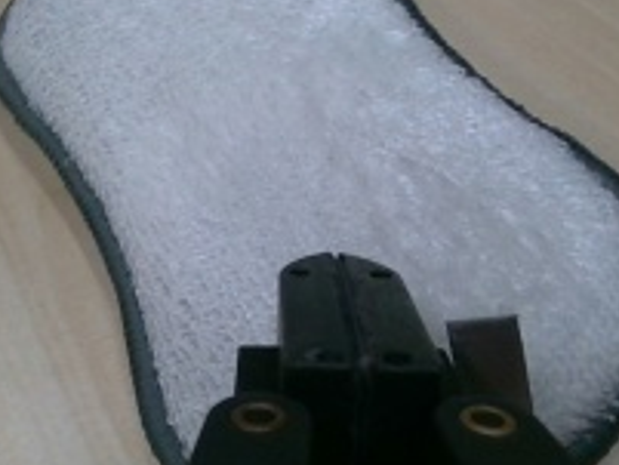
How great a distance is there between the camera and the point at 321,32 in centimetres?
15.8

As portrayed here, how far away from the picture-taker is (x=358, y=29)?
15.7 cm

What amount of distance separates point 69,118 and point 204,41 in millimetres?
37

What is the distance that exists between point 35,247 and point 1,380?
0.030 m

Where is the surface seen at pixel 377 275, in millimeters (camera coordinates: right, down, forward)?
(9, 6, 96)

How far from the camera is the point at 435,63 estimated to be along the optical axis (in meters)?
0.152

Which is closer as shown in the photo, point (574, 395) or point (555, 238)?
point (574, 395)

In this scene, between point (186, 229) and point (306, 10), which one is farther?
point (306, 10)

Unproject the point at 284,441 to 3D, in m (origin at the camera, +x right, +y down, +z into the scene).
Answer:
(-0.002, 0.020, 0.064)

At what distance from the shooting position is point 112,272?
13.7 cm

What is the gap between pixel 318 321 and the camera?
8.3cm

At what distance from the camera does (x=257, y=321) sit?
4.37 inches

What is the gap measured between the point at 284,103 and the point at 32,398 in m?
0.083

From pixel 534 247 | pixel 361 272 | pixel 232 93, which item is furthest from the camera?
pixel 232 93

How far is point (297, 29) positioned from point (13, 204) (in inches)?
3.06

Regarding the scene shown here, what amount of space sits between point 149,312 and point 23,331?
3.0 cm

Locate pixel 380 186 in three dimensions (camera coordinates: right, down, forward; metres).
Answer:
(0.014, -0.009, 0.140)

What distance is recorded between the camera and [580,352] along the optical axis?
11.1 cm

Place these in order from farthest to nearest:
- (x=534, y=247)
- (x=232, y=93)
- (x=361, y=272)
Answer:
(x=232, y=93)
(x=534, y=247)
(x=361, y=272)

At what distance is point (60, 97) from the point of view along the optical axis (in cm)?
15.6

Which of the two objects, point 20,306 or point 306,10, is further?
point 306,10

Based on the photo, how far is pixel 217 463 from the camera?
6.0 cm

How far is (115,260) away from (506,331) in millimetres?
80
